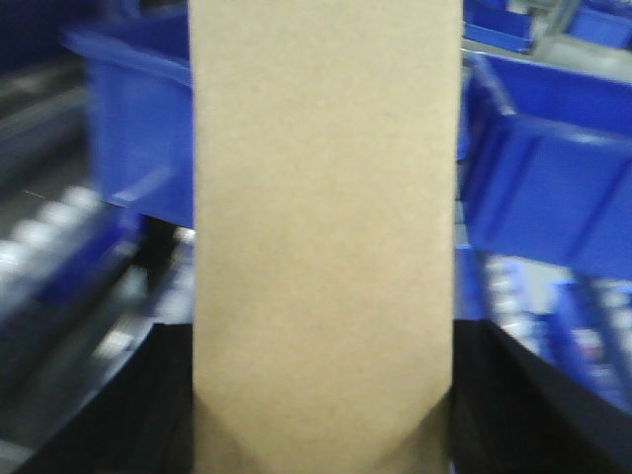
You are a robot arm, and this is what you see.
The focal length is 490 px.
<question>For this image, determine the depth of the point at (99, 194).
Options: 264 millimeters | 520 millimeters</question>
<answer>520 millimeters</answer>
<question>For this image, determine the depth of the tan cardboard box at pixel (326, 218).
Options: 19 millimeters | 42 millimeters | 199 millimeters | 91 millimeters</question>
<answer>91 millimeters</answer>
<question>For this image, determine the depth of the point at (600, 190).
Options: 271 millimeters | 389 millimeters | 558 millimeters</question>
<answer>558 millimeters</answer>
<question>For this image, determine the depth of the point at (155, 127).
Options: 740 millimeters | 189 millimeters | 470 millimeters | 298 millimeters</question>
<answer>470 millimeters</answer>
